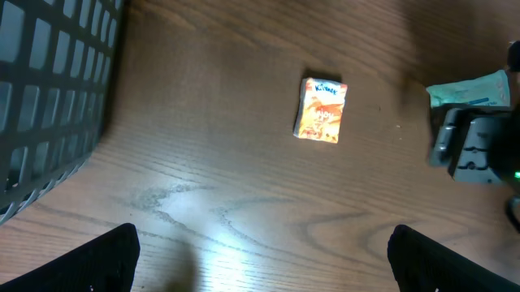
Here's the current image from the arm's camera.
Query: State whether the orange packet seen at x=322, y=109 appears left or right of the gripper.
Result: right
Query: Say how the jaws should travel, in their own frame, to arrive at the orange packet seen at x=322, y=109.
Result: 71 mm to the right / 26 mm down / 229 mm forward
